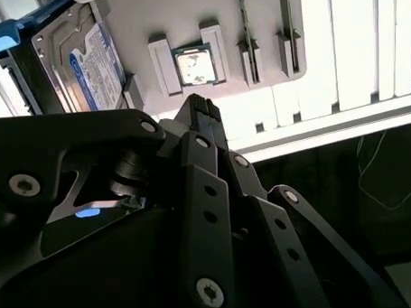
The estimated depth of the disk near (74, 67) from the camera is 0.21 m.
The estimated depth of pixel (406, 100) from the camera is 0.38 m.
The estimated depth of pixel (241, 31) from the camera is 0.32 m.
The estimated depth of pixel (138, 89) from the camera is 0.34 m.
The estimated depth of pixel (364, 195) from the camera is 1.59 m.
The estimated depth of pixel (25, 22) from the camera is 0.17 m.
